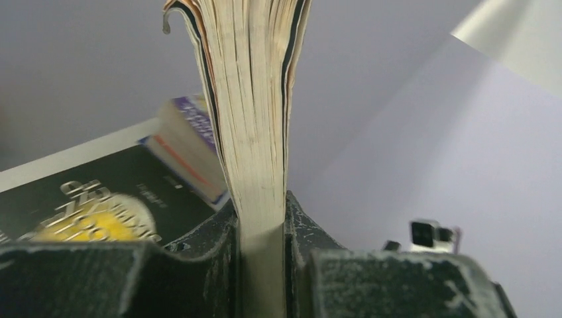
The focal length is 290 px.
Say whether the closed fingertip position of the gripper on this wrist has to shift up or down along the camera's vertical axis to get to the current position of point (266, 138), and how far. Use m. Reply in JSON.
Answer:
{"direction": "up", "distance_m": 0.025}

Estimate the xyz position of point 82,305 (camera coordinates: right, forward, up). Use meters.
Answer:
(-0.021, 0.030, -0.015)

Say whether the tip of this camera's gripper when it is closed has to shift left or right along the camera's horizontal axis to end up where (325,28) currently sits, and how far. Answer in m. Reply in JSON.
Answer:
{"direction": "right", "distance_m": 0.117}

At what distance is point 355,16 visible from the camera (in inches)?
28.25

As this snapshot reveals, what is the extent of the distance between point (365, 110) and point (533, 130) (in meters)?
0.450

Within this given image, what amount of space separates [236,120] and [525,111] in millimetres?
887

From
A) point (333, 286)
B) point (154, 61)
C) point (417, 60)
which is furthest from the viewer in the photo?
point (417, 60)

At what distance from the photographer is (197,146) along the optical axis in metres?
0.397

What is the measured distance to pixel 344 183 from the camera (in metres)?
1.047

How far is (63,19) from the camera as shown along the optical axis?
48.9cm

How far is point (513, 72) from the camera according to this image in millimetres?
743

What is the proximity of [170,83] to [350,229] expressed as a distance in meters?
0.732

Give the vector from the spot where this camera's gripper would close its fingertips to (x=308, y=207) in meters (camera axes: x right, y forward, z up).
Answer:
(0.120, 1.002, -0.168)

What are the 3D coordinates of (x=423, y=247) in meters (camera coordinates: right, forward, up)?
(0.239, 0.473, -0.144)

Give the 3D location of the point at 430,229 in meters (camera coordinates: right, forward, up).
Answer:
(0.246, 0.465, -0.112)

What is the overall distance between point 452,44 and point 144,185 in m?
0.955

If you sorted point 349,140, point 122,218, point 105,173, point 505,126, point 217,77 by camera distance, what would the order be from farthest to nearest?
point 349,140, point 505,126, point 105,173, point 122,218, point 217,77

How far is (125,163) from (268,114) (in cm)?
32.7

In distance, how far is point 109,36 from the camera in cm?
53.3

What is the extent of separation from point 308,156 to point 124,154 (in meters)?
0.737

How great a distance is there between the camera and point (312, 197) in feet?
3.762

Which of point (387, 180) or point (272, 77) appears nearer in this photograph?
point (272, 77)

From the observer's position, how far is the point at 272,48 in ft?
0.274

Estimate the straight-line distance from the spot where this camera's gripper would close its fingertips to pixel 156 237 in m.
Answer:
0.213

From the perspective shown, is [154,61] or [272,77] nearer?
[272,77]

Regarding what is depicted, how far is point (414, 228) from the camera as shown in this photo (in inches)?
19.29

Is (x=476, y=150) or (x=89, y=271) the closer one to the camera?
(x=89, y=271)
